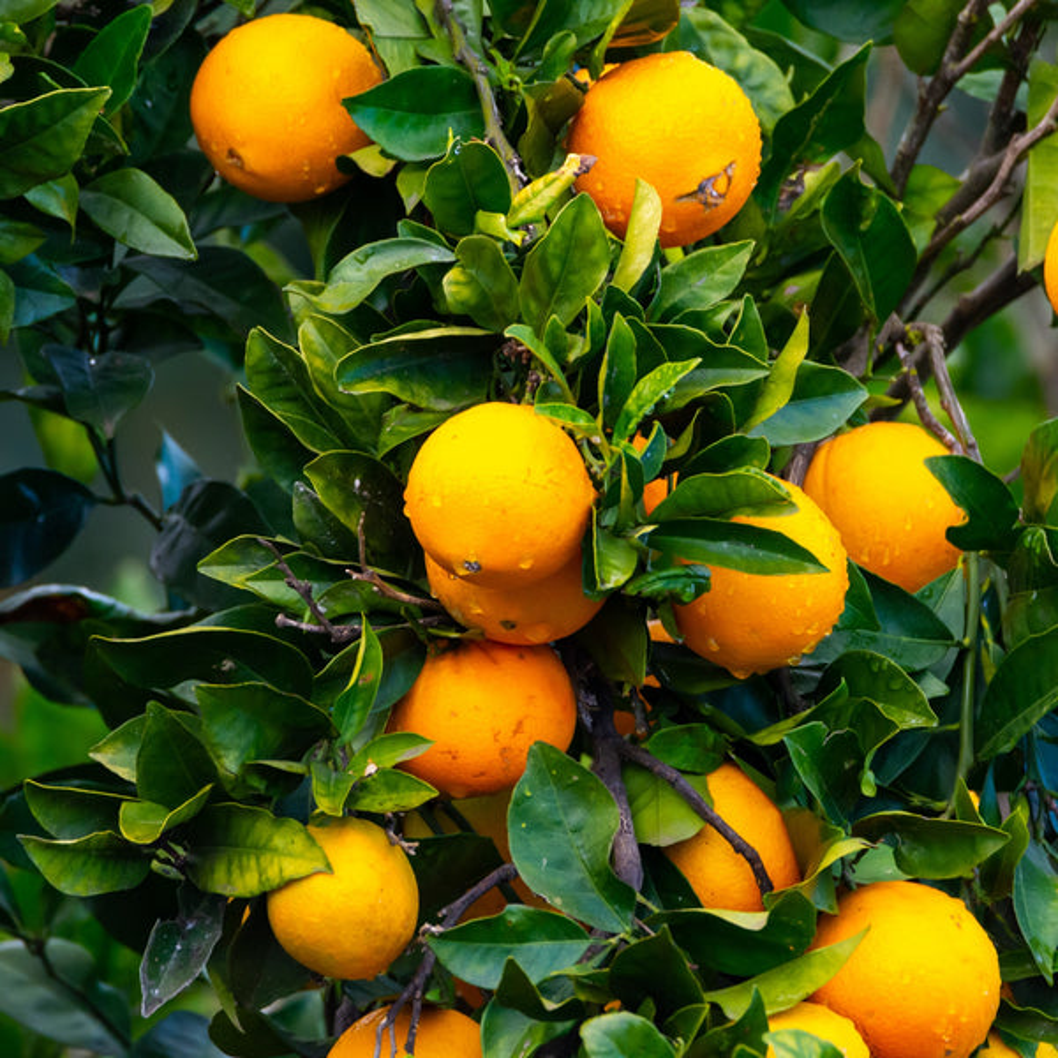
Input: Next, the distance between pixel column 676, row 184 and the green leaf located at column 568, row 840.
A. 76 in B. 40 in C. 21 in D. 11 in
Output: D
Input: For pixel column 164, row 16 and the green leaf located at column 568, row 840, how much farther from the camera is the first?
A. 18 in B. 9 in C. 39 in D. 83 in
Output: B
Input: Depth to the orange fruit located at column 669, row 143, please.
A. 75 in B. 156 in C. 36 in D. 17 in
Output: C
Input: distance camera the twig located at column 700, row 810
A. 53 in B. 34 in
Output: B
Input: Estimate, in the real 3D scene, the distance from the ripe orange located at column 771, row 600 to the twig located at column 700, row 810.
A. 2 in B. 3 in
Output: B
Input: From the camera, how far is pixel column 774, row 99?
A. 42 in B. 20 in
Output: A
